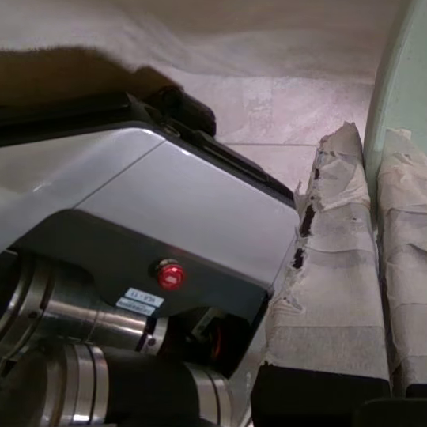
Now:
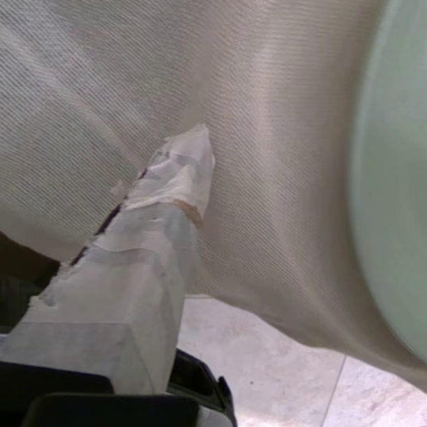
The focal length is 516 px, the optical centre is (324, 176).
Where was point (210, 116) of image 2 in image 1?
out of view
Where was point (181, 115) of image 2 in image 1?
out of view
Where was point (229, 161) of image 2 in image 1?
out of view
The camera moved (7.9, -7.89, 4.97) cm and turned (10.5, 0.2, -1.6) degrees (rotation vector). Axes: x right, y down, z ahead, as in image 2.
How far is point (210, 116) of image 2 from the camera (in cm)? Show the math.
In image 1: out of view, so can't triangulate
Depth by eye ≈ 12.6 cm
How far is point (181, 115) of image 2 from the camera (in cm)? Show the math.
In image 1: out of view, so can't triangulate
Depth by eye ≈ 12.7 cm
